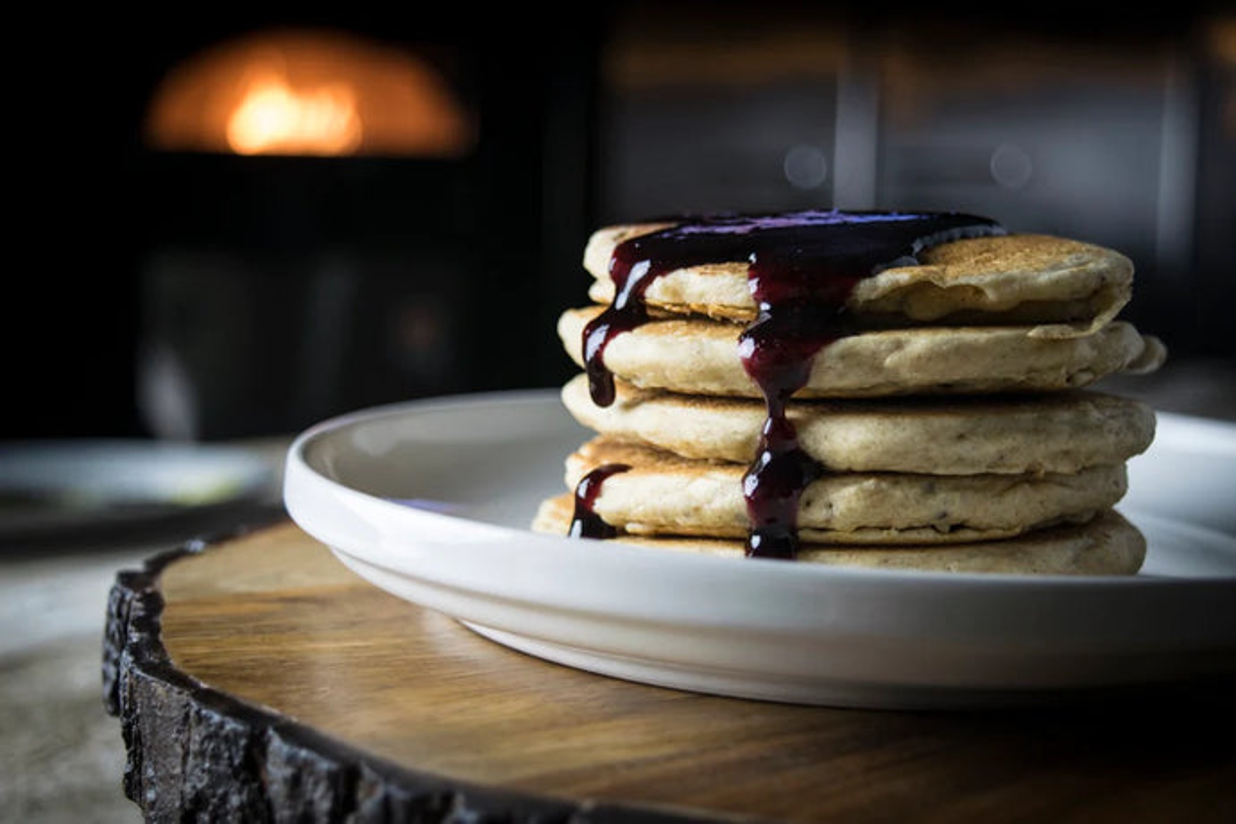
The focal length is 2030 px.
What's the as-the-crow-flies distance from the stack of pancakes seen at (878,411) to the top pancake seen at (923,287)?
About 2.5 cm.
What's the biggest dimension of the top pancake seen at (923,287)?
About 10.5 cm.
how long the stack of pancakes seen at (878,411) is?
About 11.0 cm.
